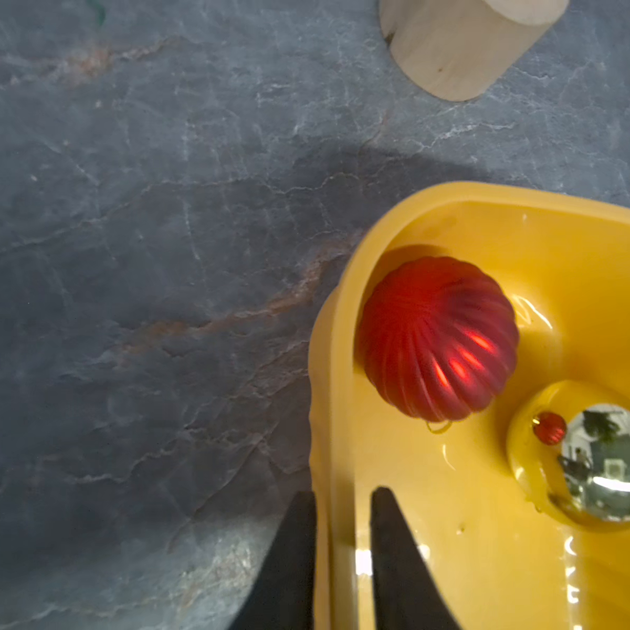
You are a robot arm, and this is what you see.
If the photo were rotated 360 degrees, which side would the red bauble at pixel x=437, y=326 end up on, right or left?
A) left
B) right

B

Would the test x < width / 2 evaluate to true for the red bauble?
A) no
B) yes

A

